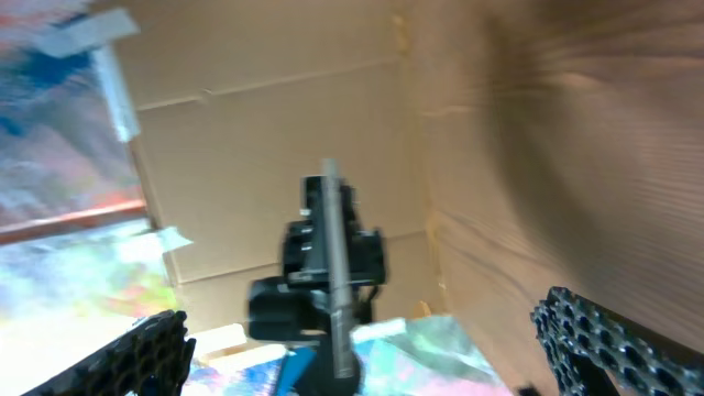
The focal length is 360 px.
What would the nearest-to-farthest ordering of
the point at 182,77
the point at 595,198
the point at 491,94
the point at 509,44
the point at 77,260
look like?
the point at 595,198, the point at 509,44, the point at 491,94, the point at 182,77, the point at 77,260

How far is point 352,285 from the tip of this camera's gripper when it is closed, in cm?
22.3

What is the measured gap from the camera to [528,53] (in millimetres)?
345

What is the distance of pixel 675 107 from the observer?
21.5 centimetres

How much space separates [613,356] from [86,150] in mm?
882

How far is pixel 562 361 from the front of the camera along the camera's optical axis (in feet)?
0.278

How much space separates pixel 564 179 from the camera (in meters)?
0.329

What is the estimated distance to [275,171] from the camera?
2.480 ft

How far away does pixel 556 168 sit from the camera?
339mm

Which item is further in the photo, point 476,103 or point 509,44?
point 476,103

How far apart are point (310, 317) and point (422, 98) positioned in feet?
1.589

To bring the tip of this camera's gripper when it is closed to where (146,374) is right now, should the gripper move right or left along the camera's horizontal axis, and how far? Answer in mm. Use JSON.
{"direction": "left", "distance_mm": 46}

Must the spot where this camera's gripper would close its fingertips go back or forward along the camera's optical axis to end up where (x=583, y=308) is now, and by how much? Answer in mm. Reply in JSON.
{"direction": "back", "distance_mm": 17}

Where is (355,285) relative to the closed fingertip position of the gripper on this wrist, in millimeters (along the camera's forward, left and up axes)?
(220, -6, -44)

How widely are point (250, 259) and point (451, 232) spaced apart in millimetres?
431

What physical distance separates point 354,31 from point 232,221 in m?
0.471

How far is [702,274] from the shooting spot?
221mm

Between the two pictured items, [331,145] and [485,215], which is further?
[331,145]

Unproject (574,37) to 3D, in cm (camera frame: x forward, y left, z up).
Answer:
(28.2, -18.0, 12.7)

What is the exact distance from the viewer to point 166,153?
0.731m

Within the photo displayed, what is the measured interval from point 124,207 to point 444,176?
0.656 metres

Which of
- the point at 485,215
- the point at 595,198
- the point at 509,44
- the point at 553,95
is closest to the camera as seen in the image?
the point at 595,198

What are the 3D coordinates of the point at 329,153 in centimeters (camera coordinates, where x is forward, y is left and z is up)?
(76.0, 4.1, 9.1)

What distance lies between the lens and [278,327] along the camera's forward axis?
37.5 centimetres

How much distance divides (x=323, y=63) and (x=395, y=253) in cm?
44.0

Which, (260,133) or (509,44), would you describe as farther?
(260,133)

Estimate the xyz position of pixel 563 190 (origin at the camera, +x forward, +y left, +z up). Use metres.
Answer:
(0.334, -0.203, 0.005)
